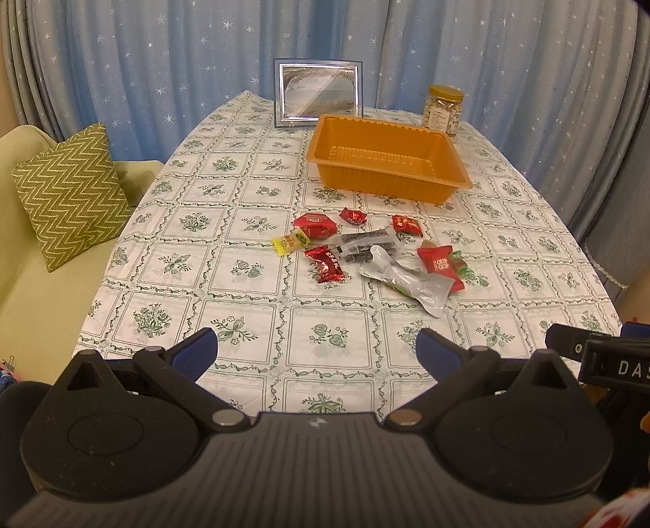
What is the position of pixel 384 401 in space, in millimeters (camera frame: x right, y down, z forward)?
(63, 136, 258)

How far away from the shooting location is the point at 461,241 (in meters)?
0.426

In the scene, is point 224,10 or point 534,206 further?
point 224,10

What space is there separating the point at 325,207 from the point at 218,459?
0.437 m

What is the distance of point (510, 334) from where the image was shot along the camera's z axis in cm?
30.9

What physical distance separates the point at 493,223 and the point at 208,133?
642 millimetres

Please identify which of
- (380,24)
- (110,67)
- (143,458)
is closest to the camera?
(143,458)

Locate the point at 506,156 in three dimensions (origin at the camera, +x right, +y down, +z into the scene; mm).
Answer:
(766, -408, 1003)

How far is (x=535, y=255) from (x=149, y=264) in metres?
0.592

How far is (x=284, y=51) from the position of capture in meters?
0.780

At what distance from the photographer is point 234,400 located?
252 mm

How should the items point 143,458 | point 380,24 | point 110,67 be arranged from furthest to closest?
point 110,67 → point 380,24 → point 143,458

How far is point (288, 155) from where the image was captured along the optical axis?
576 millimetres

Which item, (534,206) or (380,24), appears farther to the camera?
(380,24)

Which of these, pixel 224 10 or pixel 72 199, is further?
pixel 72 199

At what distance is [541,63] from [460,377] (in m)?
1.217

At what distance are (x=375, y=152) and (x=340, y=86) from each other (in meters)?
0.207

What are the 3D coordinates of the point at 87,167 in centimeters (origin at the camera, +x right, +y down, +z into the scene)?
(-72.9, -28.2, 72.4)

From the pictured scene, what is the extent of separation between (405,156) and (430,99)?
22.0 cm

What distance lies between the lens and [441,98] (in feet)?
2.059

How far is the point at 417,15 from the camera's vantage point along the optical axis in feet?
2.241

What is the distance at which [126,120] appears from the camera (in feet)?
3.041

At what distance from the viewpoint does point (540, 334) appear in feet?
1.008
